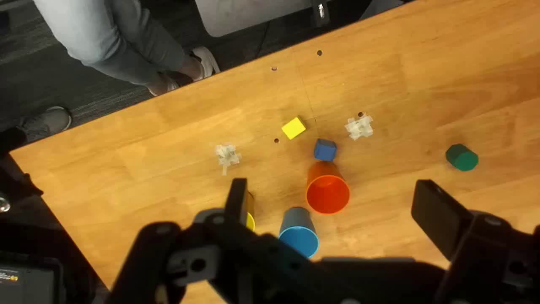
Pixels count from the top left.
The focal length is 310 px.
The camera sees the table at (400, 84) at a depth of 53.4 centimeters.
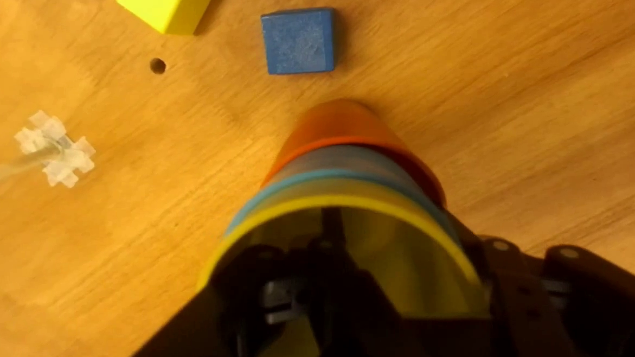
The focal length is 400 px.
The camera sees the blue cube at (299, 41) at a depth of 19.3 centimeters.
